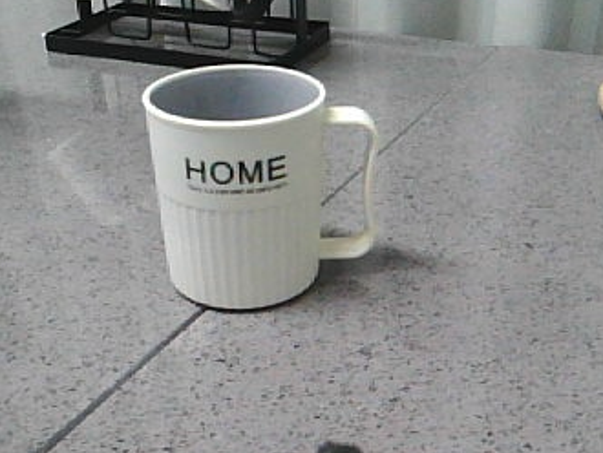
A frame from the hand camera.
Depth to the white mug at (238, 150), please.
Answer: The white mug at (238, 150) sits 38 cm from the camera.
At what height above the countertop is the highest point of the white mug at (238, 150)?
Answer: The top of the white mug at (238, 150) is 10 cm above the countertop.
